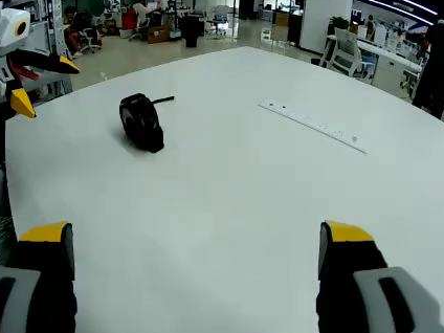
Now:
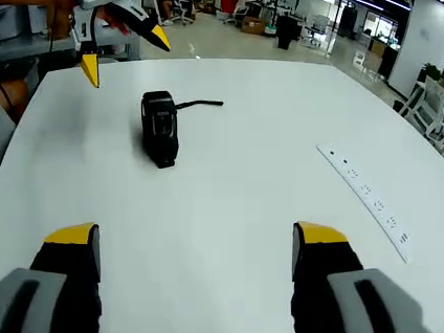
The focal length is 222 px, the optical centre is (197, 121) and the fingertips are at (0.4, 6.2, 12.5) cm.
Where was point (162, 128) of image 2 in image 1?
[150, 120]
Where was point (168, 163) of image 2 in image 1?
[159, 147]
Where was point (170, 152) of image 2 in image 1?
[158, 138]
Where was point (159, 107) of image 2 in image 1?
[141, 105]
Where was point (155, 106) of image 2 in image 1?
[137, 105]
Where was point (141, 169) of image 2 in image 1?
[140, 158]
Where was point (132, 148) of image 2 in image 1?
[123, 148]
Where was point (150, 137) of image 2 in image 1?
[139, 131]
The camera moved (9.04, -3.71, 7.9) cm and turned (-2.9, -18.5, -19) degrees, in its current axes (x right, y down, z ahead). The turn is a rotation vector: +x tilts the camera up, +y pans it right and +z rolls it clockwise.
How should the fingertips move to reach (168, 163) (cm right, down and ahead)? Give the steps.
Match in image 1: (159, 147)
Lens distortion: small
Corrected for the turn = (159, 147) rotated by (2.9, 18.5, 19) degrees = (226, 134)
Parallax in x = 226 − 168 = 58 px
Pixels from centre = 226 − 197 = 29 px
Depth = (focal length × move right − pixels from centre × move ahead) / parallax = (222 × 9.04 − 29 × 7.9) / 58 = (2006.88 − 229.1) / 58 = 1777.78 / 58 = 30.7 cm
Right of the camera ≈ -4.2 cm
Down from the camera ≈ 5.8 cm
Offset = (right, down, depth) − fingertips = (-4.2, 5.8, 30.7) − (0.4, 6.2, 12.5) = (-4.6, -0.4, 18.2) cm
Would closing now pinch that exact spot? no
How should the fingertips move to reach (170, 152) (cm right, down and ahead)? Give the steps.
Match in image 1: (158, 138)
Lens distortion: small
Corrected for the turn = (158, 138) rotated by (2.9, 18.5, 19) degrees = (227, 125)
Parallax in x = 227 − 170 = 57 px
Pixels from centre = 227 − 197 = 30 px
Depth = (focal length × move right − pixels from centre × move ahead) / parallax = (222 × 9.04 − 30 × 7.9) / 57 = (2006.88 − 237) / 57 = 1769.88 / 57 = 31.1 cm
Right of the camera = (x − centre x) × depth / focal length = (170 − 197) × 31.1 / 222 = -3.8 cm
Down from the camera = (y − centre y) × depth / focal length = (152 − 121) × 31.1 / 222 = 4.3 cm
Offset = (right, down, depth) − fingertips = (-3.8, 4.3, 31.1) − (0.4, 6.2, 12.5) = (-4.2, -1.9, 18.6) cm
Would closing now pinch that exact spot? no
